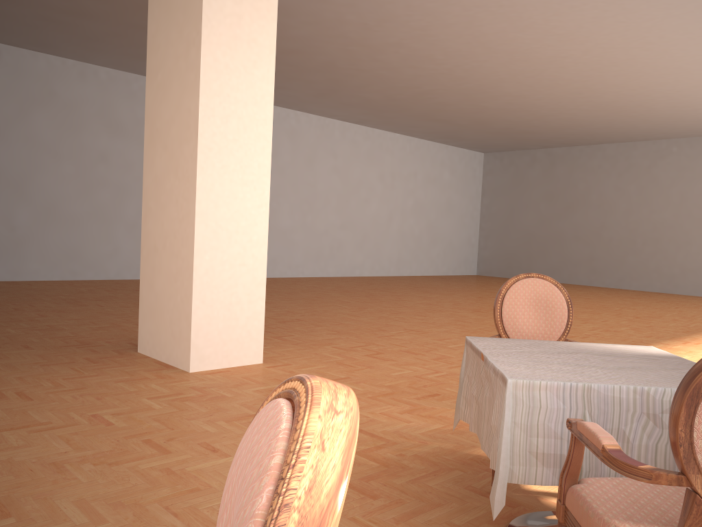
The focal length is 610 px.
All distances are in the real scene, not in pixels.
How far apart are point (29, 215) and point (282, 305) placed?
518cm

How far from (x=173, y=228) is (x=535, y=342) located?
123 inches

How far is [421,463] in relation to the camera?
2916 millimetres

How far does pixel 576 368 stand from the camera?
198cm

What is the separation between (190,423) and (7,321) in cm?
408

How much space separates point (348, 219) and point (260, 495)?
15.6 meters

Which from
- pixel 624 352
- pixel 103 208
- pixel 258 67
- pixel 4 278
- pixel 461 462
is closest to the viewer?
pixel 624 352

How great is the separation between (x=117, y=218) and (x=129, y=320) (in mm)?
5523

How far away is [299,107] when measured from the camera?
46.4 ft

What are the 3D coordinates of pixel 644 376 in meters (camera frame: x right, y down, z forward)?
(0.92, 0.33, 1.90)

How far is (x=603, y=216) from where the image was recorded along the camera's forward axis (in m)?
17.1

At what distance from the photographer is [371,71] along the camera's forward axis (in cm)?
1075

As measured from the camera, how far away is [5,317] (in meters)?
6.64

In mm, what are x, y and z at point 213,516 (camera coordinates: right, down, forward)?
(-514, 917, 2273)

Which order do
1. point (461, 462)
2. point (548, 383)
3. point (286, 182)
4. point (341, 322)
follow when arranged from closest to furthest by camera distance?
point (548, 383) → point (461, 462) → point (341, 322) → point (286, 182)

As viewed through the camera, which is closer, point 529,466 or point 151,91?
point 529,466

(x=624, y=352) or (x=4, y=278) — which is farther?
(x=4, y=278)

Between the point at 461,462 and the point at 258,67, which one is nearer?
the point at 461,462

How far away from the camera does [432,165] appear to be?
59.5 ft

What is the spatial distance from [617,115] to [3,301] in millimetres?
12298

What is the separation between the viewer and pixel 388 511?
93.9 inches

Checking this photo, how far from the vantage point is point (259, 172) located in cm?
481

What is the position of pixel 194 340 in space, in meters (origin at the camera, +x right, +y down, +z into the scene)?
(-1.17, 0.51, 4.52)
